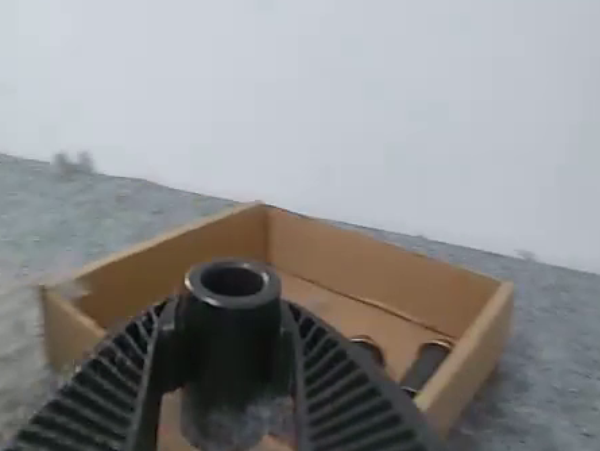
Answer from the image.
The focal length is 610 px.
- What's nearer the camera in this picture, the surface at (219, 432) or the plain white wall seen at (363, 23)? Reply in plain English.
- Looks like the surface at (219, 432).
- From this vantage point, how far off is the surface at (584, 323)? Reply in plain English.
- Roughly 35.3 centimeters.
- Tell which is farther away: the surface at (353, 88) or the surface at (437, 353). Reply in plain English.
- The surface at (353, 88), it's more distant.
